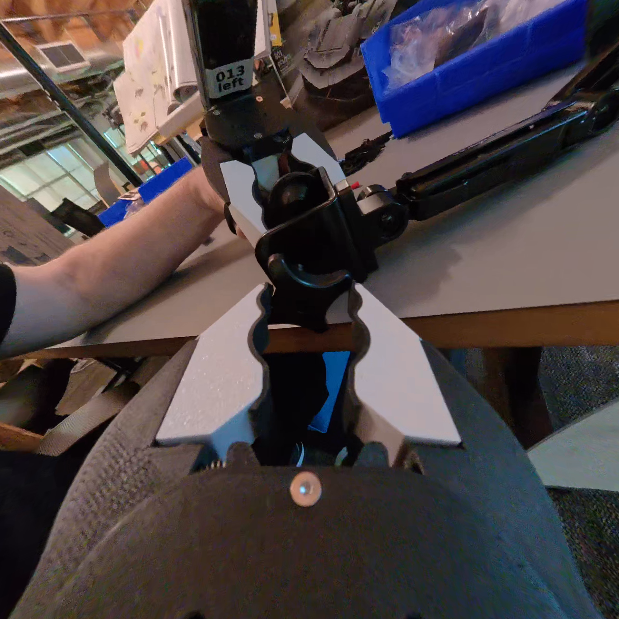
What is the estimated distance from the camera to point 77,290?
13.15 inches

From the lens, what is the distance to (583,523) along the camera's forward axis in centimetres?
53.6

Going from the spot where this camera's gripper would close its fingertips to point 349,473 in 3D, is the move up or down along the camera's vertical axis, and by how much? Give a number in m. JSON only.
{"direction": "down", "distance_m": 0.048}

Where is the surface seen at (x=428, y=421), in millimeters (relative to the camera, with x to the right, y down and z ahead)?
(30, 28, 66)

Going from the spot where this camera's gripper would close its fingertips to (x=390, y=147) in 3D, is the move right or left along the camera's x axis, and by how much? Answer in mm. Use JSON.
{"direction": "right", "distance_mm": 103}

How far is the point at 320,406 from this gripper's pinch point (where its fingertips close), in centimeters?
44.2

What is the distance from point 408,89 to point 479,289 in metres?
0.280

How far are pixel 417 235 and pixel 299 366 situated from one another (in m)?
0.345

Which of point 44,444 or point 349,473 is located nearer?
point 349,473

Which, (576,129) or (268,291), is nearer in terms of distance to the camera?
(268,291)

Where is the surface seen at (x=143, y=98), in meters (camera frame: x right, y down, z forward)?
(-0.413, -0.524, 0.645)

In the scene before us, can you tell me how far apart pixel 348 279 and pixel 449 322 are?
5.7cm

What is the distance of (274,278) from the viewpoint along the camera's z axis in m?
0.139

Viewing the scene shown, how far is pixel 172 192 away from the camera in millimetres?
307

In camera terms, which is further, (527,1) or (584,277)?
(527,1)

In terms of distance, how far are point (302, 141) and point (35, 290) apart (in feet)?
1.159

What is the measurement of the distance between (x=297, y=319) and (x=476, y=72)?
1.074 feet

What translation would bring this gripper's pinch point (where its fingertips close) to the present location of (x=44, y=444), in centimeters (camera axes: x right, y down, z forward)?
(-46.5, 25.2, 30.3)

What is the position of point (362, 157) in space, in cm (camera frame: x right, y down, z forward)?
(6.8, -19.8, 33.7)

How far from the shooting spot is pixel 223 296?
26.6 centimetres

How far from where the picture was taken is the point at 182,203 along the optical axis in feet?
1.017

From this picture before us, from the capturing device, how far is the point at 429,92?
11.32 inches

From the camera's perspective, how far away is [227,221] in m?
0.244

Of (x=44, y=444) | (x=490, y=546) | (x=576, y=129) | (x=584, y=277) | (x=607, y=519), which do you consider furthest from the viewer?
(x=607, y=519)

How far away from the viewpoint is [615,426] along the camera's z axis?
0.336 meters

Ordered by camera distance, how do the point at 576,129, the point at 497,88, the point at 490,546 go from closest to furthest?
the point at 490,546 → the point at 576,129 → the point at 497,88

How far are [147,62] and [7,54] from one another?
20.378 feet
